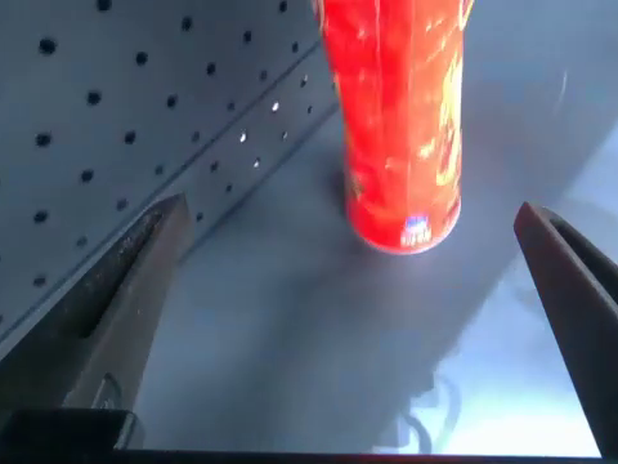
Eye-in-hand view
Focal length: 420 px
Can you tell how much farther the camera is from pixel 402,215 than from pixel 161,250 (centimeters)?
10.1
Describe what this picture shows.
A shiny red cylindrical container with yellow markings stands on a grey shelf beside a panel full of small holes, with dark gripper fingers on either side of the view.
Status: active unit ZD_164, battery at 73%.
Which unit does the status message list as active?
The active unit is ZD_164.
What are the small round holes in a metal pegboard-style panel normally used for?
Attaching hooks or fittings
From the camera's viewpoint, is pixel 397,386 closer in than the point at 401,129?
No
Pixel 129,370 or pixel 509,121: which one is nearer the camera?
pixel 129,370
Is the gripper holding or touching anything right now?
No, the gripper's fingers are open and nothing is held between them.
